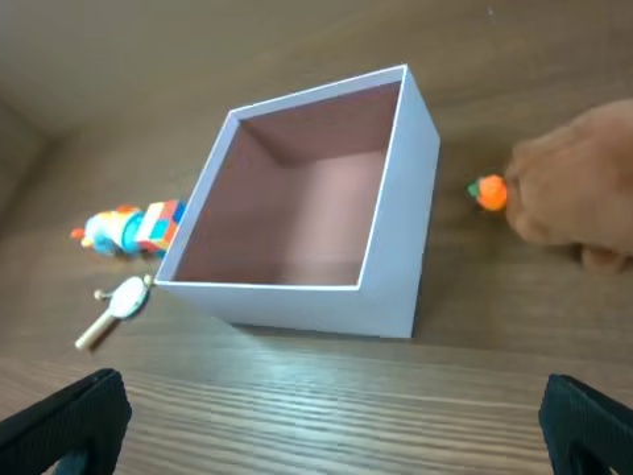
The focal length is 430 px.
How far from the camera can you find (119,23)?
0.703 m

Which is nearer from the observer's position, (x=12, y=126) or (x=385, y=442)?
(x=385, y=442)

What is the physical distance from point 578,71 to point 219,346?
0.403 m

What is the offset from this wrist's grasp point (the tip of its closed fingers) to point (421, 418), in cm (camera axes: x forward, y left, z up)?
(18.8, -6.7, -8.7)

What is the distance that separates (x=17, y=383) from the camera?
54.5 cm

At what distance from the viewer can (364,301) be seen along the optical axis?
273 mm

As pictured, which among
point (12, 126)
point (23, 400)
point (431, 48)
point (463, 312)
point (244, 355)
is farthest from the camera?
point (12, 126)

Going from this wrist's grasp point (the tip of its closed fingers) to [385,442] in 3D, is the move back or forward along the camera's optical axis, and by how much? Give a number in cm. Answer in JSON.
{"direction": "forward", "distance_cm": 19.2}

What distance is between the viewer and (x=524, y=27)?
0.415m

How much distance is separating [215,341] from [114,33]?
1.939 ft

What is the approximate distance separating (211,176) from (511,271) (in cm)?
27.5

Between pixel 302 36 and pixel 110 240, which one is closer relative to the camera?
pixel 110 240

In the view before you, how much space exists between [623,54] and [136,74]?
2.470ft

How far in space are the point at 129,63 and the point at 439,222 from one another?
2.221ft

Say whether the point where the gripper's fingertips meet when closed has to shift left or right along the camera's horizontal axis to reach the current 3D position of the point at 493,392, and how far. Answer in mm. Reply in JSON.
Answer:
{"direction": "right", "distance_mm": 110}

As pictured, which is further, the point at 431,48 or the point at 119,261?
the point at 119,261

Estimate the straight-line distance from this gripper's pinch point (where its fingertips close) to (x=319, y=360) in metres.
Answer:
0.258

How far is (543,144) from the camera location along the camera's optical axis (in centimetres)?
25.4

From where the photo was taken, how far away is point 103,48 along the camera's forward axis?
29.83 inches

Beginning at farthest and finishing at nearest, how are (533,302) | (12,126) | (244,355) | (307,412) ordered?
1. (12,126)
2. (244,355)
3. (307,412)
4. (533,302)

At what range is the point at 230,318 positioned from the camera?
0.398 metres

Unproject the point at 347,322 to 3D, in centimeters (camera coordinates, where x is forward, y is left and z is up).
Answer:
(31.9, -2.4, -6.3)

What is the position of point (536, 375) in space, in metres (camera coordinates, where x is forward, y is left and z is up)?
(0.261, -0.138, -0.086)

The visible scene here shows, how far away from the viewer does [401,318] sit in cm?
30.5

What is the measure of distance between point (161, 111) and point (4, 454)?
0.760 metres

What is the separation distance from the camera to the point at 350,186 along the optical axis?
1.387ft

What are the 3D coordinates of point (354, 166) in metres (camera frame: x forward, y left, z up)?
(0.433, -0.039, 0.071)
